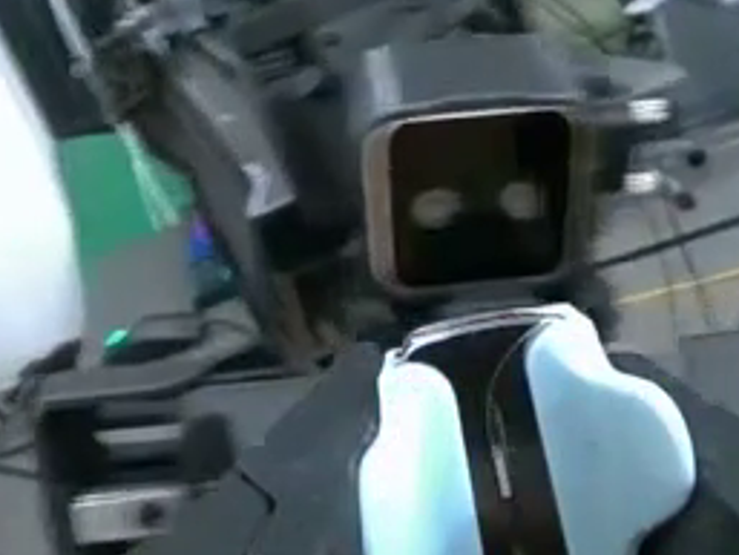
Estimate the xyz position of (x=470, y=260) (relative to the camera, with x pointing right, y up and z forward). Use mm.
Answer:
(23, 4, 209)

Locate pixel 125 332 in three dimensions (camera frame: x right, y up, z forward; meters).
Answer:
(-0.290, -0.064, 1.126)

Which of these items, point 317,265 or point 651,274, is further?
point 651,274

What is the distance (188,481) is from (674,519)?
0.423ft

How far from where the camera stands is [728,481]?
0.236ft

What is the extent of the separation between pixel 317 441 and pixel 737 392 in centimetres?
12.0

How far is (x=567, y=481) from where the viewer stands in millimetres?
89

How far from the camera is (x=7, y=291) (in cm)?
340.5

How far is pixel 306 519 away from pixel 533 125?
13.6 centimetres

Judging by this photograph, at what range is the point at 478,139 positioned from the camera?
0.189 meters

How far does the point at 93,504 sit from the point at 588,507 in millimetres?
130

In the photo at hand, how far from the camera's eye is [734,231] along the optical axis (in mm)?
2908

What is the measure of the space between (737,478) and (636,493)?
1.3cm

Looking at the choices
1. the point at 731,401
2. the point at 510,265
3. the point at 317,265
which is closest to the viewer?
the point at 731,401

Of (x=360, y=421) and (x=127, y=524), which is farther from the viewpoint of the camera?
(x=127, y=524)

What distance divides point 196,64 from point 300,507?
394 mm

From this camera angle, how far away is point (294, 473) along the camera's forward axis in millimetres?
75

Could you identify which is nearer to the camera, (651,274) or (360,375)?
(360,375)

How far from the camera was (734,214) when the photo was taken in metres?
3.006

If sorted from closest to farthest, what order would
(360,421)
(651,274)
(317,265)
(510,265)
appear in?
(360,421)
(510,265)
(317,265)
(651,274)

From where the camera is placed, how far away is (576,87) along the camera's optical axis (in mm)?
192

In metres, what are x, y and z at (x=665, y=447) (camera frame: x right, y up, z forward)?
(0.026, -0.015, 0.080)

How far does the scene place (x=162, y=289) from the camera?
123.8 centimetres
